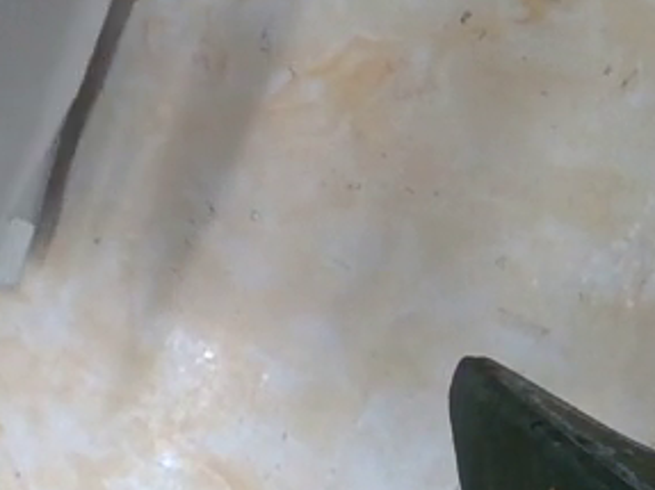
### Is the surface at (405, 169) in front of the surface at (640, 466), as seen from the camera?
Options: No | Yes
No

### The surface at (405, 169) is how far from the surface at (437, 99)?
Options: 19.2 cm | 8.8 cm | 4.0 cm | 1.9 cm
1.9 cm

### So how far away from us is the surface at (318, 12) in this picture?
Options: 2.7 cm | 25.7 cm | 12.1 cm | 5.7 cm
25.7 cm

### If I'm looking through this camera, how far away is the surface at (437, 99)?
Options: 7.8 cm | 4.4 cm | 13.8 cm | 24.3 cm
24.3 cm

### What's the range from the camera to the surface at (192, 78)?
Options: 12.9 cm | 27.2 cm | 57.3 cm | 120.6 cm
27.2 cm

